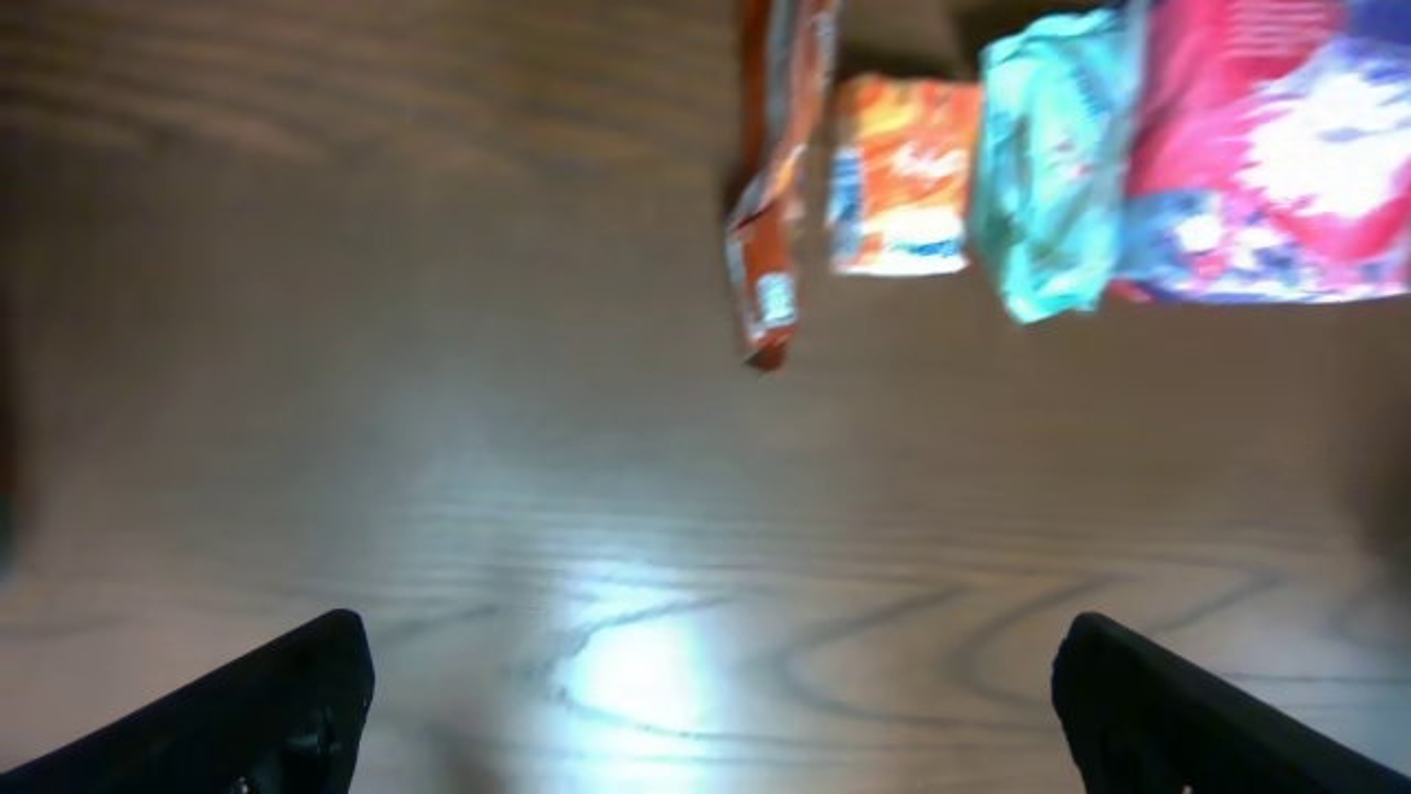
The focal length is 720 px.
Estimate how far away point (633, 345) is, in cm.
29.8
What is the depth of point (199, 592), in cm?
28.7
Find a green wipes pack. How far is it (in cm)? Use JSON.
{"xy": [1065, 67], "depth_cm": 26.1}
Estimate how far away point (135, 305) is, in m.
0.262
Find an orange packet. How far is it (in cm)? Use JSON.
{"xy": [909, 120], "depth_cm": 26.7}
